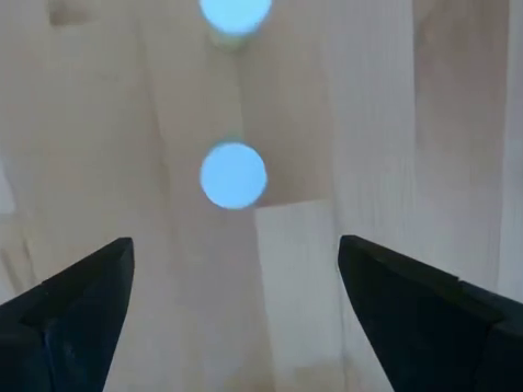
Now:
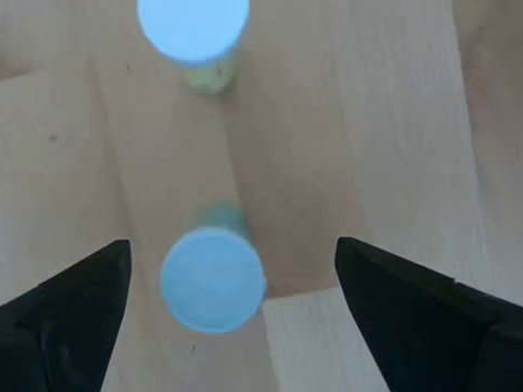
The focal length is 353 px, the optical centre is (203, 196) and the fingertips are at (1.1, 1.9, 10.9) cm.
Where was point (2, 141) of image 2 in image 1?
[62, 77]
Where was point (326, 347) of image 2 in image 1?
[299, 244]
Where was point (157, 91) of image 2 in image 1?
[187, 44]
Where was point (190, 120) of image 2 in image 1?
[211, 71]
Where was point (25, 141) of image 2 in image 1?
[80, 78]
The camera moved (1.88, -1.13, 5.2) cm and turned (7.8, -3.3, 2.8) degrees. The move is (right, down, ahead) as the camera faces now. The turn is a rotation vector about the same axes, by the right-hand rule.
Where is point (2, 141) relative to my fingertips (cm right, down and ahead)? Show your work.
In image 1: (62, 77)
Lens distortion: small
With the camera's turn undone = (62, 77) rotated by (-7.8, 3.3, -2.8) degrees = (85, 136)
Shift in x = 85 - 2 = 83 px
Pixels from centre = 85 - 203 = -118 px
Depth = (focal length * move right - pixels from centre * move ahead) / shift = (353 * 1.88 - (-118) * 5.2) / 83 = (663.64 - (-613.6)) / 83 = 1277.24 / 83 = 15.4 cm
Right of the camera = (x - centre x) * depth / focal length = (2 - 203) * 15.4 / 353 = -8.8 cm
Down from the camera = (y - centre y) * depth / focal length = (141 - 196) * 15.4 / 353 = -2.4 cm
From the fingertips = (right, down, depth) - fingertips = (-8.8, -2.4, 15.4) - (1.1, 1.9, 10.9) = (-9.9, -4.3, 4.5) cm
Would the fingertips close on that exact spot? no
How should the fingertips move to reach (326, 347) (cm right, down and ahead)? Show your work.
In image 1: (299, 244)
Lens distortion: small
With the camera's turn undone = (299, 244) rotated by (-7.8, 3.3, -2.8) degrees = (328, 290)
Shift in y = 290 - 347 = -57 px
Pixels from centre = 290 - 196 = 94 px
Depth = (focal length * move down - pixels from centre * move ahead) / shift = (353 * (-1.13) - 94 * 5.2) / (-57) = (-398.89 - 488.8) / (-57) = -887.69 / (-57) = 15.6 cm
Right of the camera = (x - centre x) * depth / focal length = (326 - 203) * 15.6 / 353 = 5.4 cm
Down from the camera = (y - centre y) * depth / focal length = (347 - 196) * 15.6 / 353 = 6.7 cm
From the fingertips = (right, down, depth) - fingertips = (5.4, 6.7, 15.6) - (1.1, 1.9, 10.9) = (4.3, 4.8, 4.7) cm
Would the fingertips close on that exact spot? no
